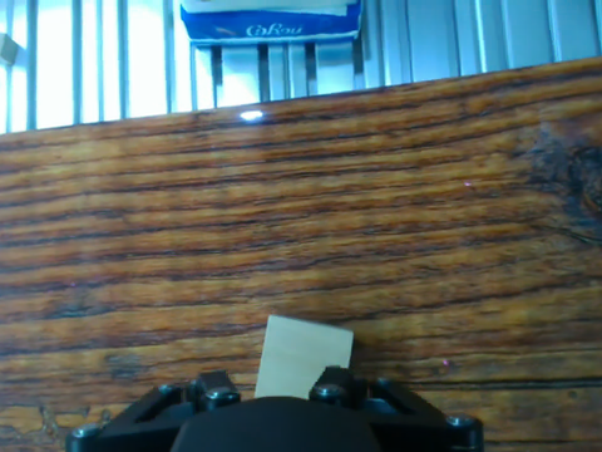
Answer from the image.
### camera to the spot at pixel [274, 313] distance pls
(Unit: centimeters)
~45.5 centimeters

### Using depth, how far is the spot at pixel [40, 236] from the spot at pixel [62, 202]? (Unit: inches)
~1.3 inches

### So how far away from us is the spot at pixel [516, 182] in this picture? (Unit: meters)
~0.463 meters

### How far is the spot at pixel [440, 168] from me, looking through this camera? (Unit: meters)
~0.465 meters

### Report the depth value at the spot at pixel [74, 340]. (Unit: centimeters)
~45.5 centimeters

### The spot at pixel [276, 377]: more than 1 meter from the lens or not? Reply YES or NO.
NO

